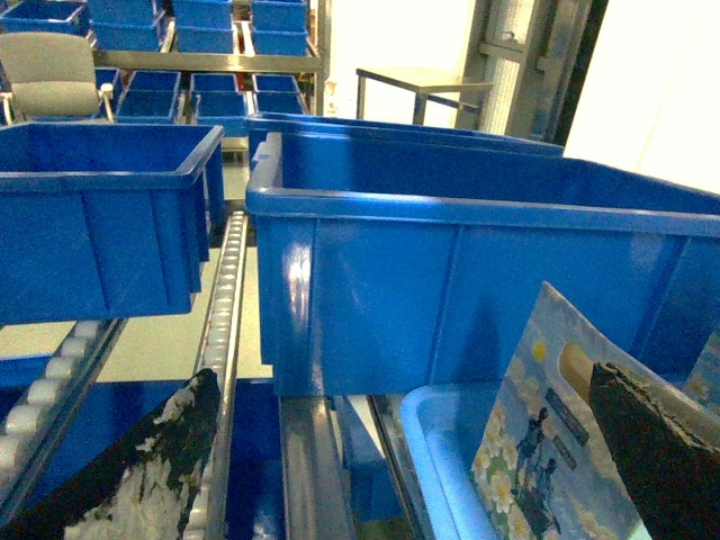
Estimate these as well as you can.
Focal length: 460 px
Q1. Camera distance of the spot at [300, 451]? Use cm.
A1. 31.8 cm

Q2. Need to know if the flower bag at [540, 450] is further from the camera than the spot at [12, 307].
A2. no

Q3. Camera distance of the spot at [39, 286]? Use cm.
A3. 48.2 cm

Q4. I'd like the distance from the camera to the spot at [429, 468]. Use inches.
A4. 11.5 in

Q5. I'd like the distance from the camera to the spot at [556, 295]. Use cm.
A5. 25.0 cm

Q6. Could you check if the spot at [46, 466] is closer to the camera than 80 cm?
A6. yes

